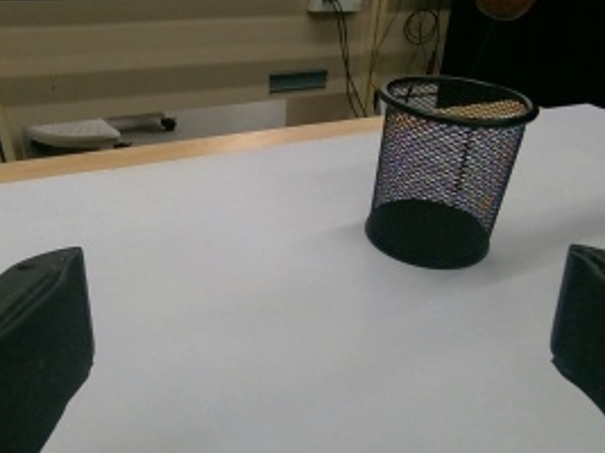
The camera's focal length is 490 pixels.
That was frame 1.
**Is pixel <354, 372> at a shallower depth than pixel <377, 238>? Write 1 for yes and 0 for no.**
1

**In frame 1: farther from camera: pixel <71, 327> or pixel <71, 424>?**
I'd go with pixel <71, 424>.

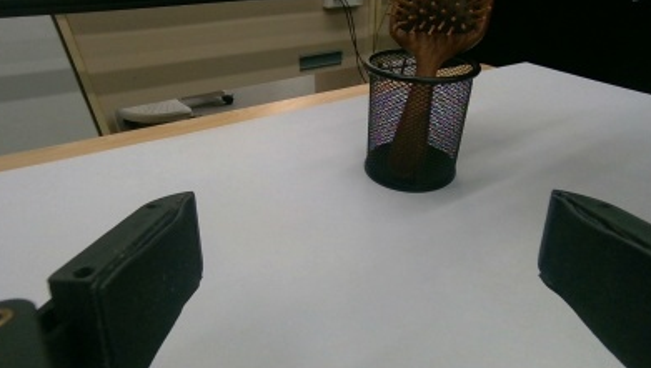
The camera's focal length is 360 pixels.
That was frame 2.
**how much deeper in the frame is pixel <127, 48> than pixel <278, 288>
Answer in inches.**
Roughly 39.5 inches farther from the camera.

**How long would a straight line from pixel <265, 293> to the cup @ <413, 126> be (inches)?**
approx 6.3 inches

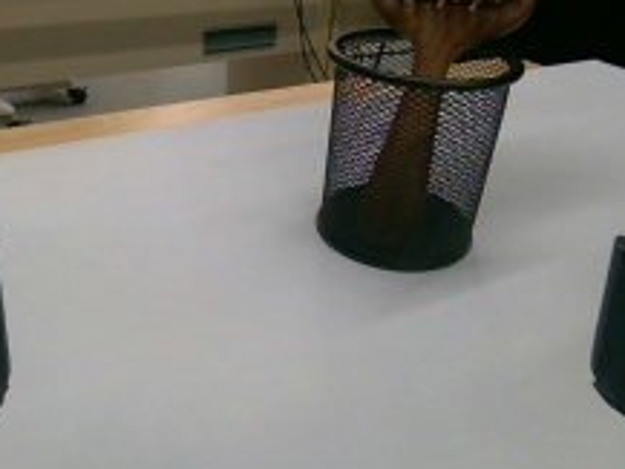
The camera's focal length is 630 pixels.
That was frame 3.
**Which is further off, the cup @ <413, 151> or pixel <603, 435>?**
Farther: the cup @ <413, 151>

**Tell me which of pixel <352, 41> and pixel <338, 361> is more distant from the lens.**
pixel <352, 41>

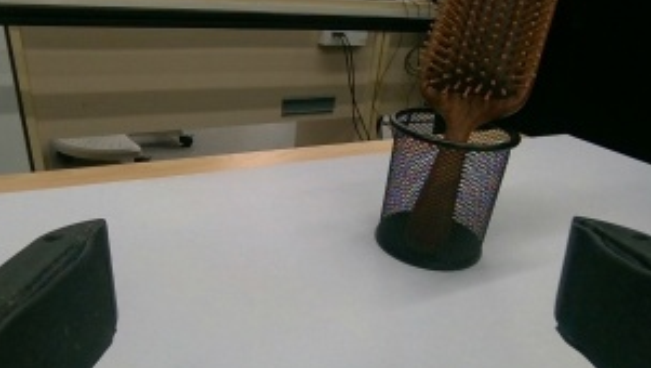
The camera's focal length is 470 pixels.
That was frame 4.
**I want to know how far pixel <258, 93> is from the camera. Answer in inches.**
Its depth is about 62.6 inches.

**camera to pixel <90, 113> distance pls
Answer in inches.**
Estimated at 53.0 inches.

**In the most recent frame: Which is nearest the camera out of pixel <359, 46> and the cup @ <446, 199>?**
That's the cup @ <446, 199>.

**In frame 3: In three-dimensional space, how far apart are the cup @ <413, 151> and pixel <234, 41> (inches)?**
Somewhere around 55.5 inches.

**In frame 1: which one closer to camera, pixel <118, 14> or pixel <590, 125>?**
Pixel <590, 125>, by the look of it.

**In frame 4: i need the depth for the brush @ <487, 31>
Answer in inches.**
It's roughly 13.9 inches from the lens.

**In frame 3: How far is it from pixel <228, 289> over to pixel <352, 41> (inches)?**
Around 5.4 inches, point to point.

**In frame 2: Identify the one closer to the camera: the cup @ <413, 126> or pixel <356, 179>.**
The cup @ <413, 126> sits closer.

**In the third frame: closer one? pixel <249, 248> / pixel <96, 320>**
Pixel <96, 320> is in front.

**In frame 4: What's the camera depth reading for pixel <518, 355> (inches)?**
I'd estimate 10.7 inches.

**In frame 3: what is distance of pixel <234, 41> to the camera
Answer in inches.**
Looks like 62.8 inches.

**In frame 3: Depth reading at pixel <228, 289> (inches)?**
Roughly 11.4 inches.

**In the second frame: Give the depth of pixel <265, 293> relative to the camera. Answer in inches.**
Pixel <265, 293> sits about 8.5 inches away.

